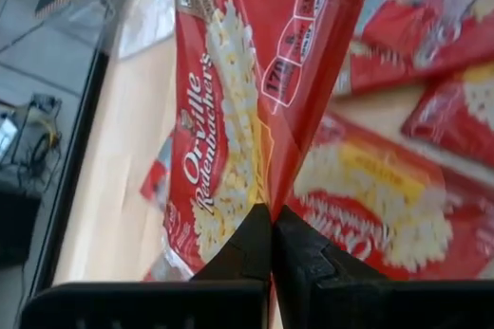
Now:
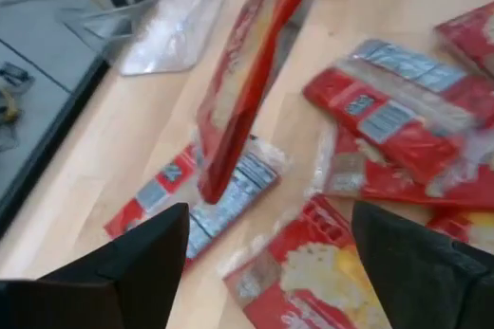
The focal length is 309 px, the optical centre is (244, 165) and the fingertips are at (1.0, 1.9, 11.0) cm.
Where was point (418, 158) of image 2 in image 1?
[399, 34]
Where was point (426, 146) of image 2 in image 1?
[404, 20]
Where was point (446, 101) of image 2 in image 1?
out of view
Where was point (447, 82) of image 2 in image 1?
out of view
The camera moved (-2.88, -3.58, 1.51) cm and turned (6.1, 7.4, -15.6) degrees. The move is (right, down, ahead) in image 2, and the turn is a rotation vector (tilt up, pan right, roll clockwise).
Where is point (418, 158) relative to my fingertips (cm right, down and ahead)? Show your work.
Same point in image 1: (399, 34)
Lens distortion: small
With the camera's turn undone = (399, 34) rotated by (-6.1, -7.4, 15.6) degrees = (371, 114)
Parallax in x = 371 - 418 = -47 px
Pixels from centre = 371 - 244 = 127 px
Depth = (focal length * move right - pixels from centre * move ahead) / parallax = (309 * (-2.88) - 127 * 1.51) / (-47) = (-889.92 - 191.77) / (-47) = -1081.69 / (-47) = 23.0 cm
Right of the camera: about 13.1 cm
Down from the camera: about -0.5 cm
Offset = (right, down, depth) - fingertips = (13.1, -0.5, 23.0) - (1.0, 1.9, 11.0) = (12.1, -2.4, 12.0) cm
Between the fingers? no
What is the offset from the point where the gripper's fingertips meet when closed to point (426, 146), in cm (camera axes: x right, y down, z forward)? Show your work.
Same point in image 1: (404, 20)
Lens distortion: small
With the camera's turn undone = (404, 20) rotated by (-6.1, -7.4, 15.6) degrees = (377, 103)
Parallax in x = 377 - 426 = -49 px
Pixels from centre = 377 - 244 = 133 px
Depth = (focal length * move right - pixels from centre * move ahead) / parallax = (309 * (-2.88) - 133 * 1.51) / (-49) = (-889.92 - 200.83) / (-49) = -1090.75 / (-49) = 22.3 cm
Right of the camera = (x - centre x) * depth / focal length = (426 - 244) * 22.3 / 309 = 13.1 cm
Down from the camera = (y - centre y) * depth / focal length = (146 - 165) * 22.3 / 309 = -1.4 cm
Offset = (right, down, depth) - fingertips = (13.1, -1.4, 22.3) - (1.0, 1.9, 11.0) = (12.1, -3.3, 11.3) cm
Between the fingers? no
